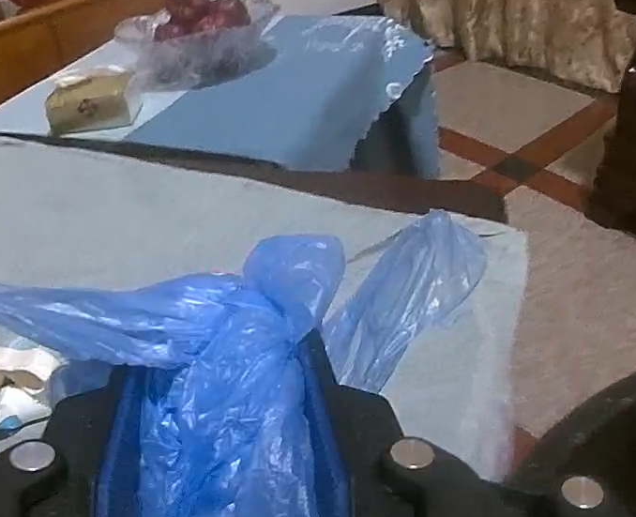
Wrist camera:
**Find a crumpled translucent blue plastic bag. Give the pixel, then the depth in mm.**
(219, 403), 114 mm

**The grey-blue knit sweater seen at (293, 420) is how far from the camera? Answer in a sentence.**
The camera can't see the grey-blue knit sweater from here.

**I need to know: is pixel (563, 158) nearer the camera than pixel (377, 162) is?**
No.

